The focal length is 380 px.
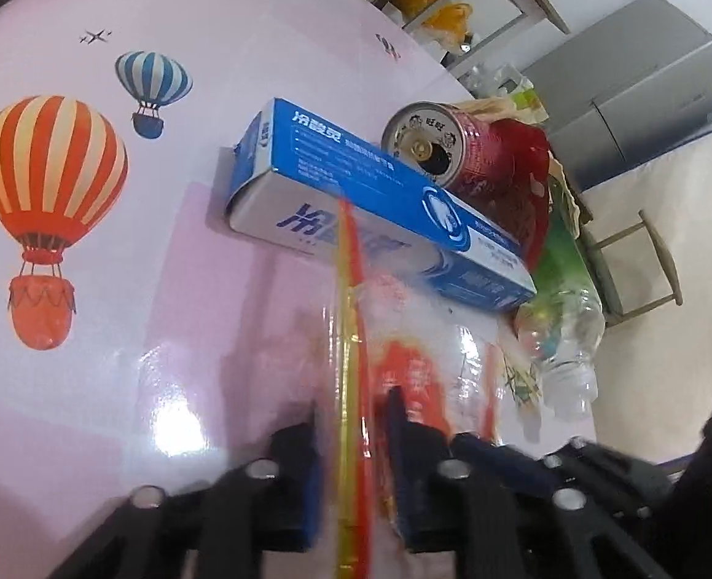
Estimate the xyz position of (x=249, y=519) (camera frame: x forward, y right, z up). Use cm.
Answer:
(6.2, -2.1, -4.5)

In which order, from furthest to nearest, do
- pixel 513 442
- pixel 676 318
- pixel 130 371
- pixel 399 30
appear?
pixel 676 318
pixel 399 30
pixel 513 442
pixel 130 371

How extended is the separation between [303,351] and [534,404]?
202 mm

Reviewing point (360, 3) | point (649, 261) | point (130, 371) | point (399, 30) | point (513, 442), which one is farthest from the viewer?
point (649, 261)

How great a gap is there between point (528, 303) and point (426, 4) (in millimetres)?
1575

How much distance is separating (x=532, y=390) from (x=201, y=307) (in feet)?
0.80

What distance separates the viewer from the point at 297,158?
0.13 metres

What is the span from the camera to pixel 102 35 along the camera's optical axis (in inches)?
4.83

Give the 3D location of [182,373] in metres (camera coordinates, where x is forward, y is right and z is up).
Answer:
(0.105, -0.053, -0.025)

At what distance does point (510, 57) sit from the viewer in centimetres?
181.8

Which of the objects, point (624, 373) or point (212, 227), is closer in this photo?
point (212, 227)

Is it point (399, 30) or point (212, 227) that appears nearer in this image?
point (212, 227)

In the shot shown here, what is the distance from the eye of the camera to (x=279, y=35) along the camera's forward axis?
9.17 inches

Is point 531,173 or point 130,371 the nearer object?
point 130,371

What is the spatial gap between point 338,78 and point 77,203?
222 mm

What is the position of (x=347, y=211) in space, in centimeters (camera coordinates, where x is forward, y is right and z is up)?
(13.5, -0.3, 2.8)

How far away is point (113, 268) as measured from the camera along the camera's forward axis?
10.1 cm

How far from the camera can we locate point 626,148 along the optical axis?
1.57 m

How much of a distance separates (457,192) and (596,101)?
1.85 metres

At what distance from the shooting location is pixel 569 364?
0.22 metres

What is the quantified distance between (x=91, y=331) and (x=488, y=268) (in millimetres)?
187

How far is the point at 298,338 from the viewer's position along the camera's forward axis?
0.461ft

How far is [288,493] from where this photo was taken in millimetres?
74
